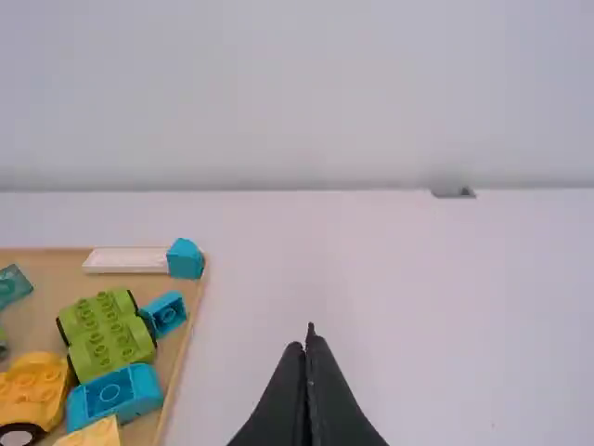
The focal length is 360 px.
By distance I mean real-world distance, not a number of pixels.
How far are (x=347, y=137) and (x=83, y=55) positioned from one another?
0.38 metres

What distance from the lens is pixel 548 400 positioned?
0.921 ft

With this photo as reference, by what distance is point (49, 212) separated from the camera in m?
0.50

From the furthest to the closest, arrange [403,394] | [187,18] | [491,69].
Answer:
[491,69]
[187,18]
[403,394]

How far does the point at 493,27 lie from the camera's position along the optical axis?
47.7cm

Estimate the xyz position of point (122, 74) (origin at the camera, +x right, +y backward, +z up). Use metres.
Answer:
(-0.249, -0.491, 0.207)

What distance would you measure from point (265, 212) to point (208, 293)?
167 mm

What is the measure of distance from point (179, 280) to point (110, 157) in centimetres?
28.6

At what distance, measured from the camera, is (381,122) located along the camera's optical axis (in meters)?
0.54

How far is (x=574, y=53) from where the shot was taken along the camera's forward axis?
49.9 cm

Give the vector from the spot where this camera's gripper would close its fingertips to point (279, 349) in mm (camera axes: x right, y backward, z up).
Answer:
(-23, -222, -73)

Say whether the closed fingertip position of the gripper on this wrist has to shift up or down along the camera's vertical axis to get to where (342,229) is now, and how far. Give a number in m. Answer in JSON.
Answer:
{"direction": "up", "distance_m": 0.030}

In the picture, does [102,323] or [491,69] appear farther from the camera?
[491,69]

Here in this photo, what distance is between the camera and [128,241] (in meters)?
0.45

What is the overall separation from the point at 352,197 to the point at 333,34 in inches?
8.82

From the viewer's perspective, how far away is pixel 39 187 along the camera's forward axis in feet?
1.89

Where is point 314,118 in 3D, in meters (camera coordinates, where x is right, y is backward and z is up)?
(0.013, -0.534, 0.159)

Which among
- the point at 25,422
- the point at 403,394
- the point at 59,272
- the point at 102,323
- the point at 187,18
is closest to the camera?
the point at 25,422

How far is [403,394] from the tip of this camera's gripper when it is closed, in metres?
0.23

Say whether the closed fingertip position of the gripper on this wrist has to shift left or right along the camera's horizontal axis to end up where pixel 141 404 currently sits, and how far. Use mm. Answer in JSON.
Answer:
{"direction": "left", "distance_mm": 116}

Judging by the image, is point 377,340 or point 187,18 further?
point 187,18

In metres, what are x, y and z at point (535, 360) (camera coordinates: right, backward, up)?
(0.200, -0.310, -0.116)

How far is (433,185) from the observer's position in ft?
1.97

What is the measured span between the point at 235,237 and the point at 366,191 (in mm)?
222

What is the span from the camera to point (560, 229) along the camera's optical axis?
1.580 ft

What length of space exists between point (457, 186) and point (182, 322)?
0.48 metres
